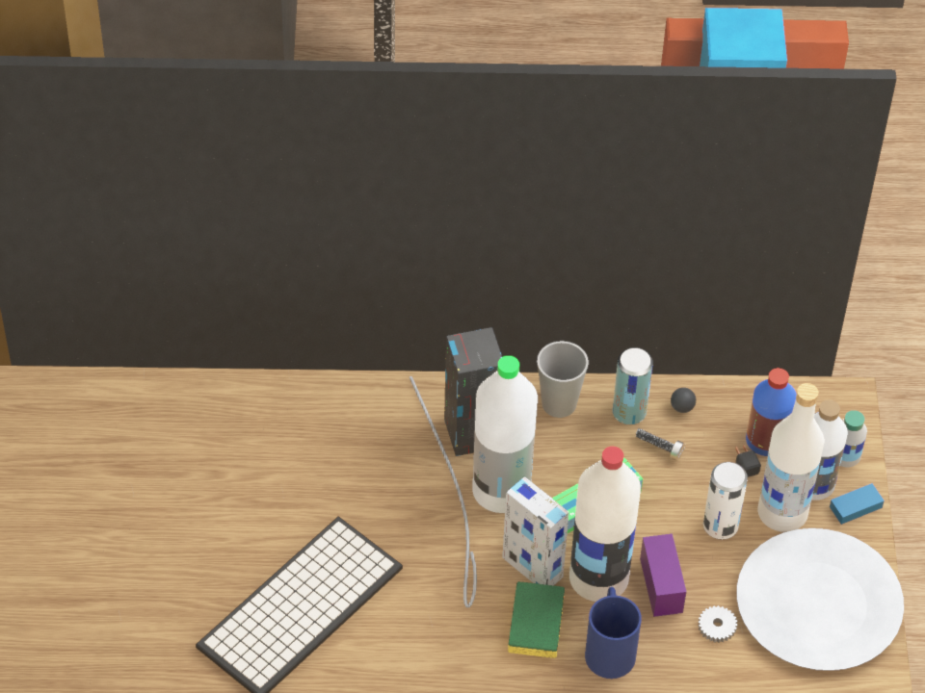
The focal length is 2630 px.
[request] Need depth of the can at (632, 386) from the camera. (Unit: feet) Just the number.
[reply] 13.0
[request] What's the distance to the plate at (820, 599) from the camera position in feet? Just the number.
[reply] 12.7
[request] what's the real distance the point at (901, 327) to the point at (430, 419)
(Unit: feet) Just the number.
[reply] 5.0
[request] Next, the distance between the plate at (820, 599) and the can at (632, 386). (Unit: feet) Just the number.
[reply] 1.4
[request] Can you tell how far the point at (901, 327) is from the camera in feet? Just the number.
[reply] 17.2
